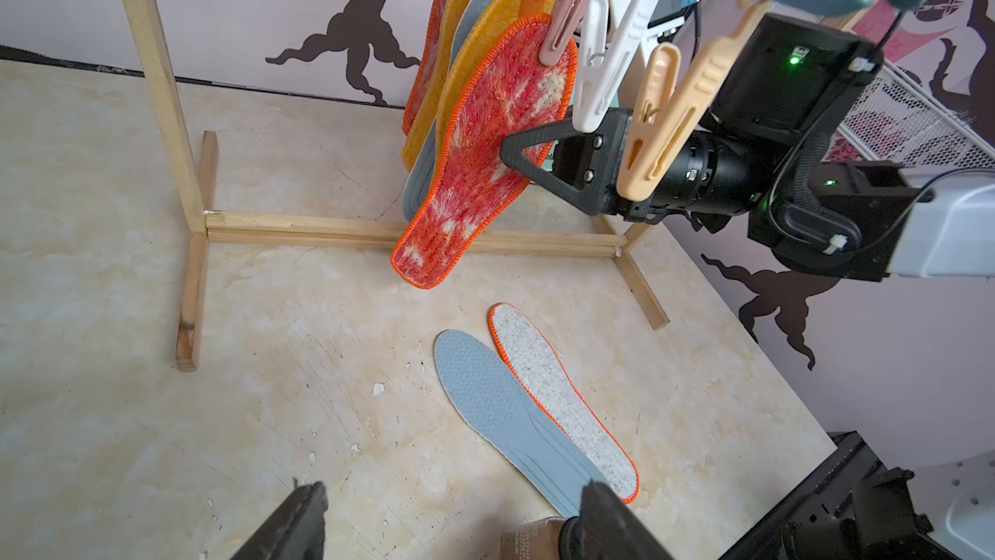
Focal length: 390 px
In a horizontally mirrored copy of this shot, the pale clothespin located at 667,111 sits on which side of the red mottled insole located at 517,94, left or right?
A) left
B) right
A)
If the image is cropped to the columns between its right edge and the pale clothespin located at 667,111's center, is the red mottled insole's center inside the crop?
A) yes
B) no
B)
